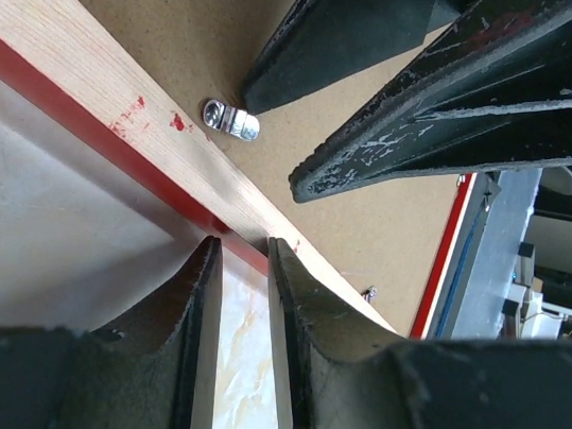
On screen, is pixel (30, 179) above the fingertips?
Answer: Yes.
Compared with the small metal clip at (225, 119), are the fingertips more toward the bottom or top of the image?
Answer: The fingertips are closer to the bottom edge than the small metal clip at (225, 119).
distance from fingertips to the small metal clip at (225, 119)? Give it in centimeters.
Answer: Estimated at 4.2 cm.
